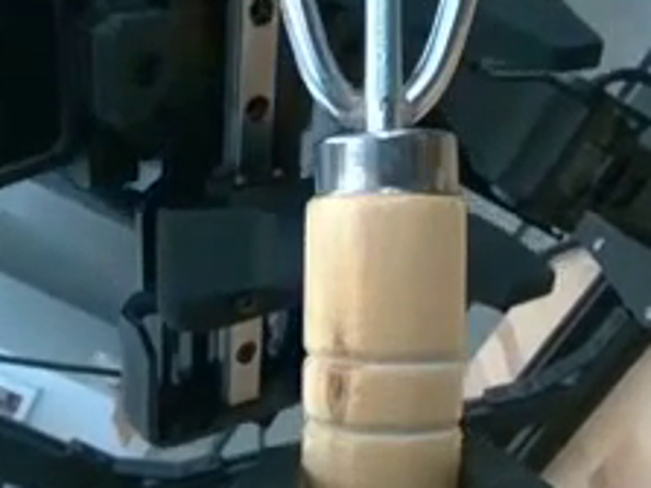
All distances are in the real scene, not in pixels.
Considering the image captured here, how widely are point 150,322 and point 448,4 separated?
130mm

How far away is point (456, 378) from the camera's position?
0.10m

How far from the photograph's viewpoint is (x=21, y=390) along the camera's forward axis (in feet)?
17.69

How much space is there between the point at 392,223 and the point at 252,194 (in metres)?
0.11

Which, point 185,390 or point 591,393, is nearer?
point 185,390

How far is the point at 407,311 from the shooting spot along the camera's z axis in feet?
0.31

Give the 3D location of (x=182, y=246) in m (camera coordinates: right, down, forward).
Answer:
(-0.030, 0.001, 0.198)

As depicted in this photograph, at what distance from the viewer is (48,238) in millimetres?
5637

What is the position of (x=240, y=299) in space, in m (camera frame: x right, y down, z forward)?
(-0.019, 0.012, 0.206)

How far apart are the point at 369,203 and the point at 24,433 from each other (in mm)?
592

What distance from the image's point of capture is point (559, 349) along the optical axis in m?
0.68

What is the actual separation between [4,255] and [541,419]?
17.690ft

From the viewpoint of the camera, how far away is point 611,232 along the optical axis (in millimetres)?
670

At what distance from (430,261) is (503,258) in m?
0.08

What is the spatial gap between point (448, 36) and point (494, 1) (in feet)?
0.17

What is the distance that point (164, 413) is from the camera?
225mm

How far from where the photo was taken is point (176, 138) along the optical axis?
208 millimetres

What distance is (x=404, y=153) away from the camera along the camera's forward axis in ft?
0.32

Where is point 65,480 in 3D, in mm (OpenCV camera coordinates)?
(-181, 164, 636)
